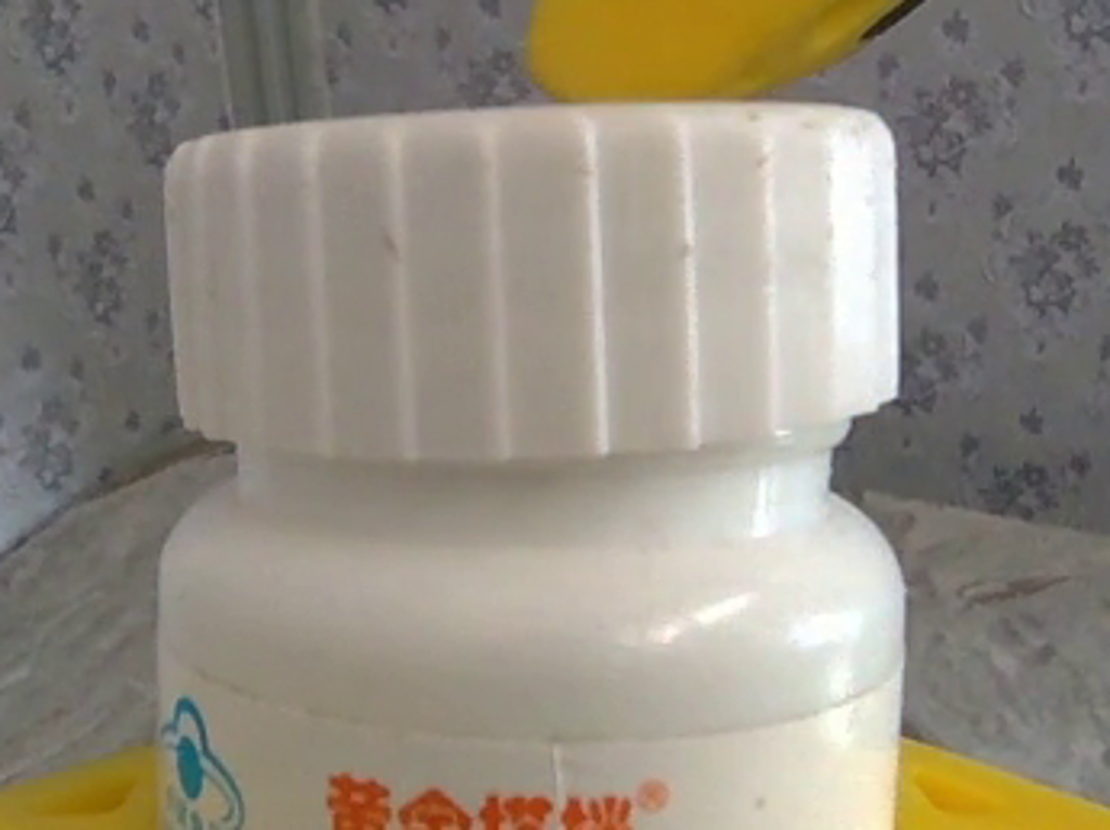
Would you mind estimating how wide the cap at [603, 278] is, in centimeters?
1.5

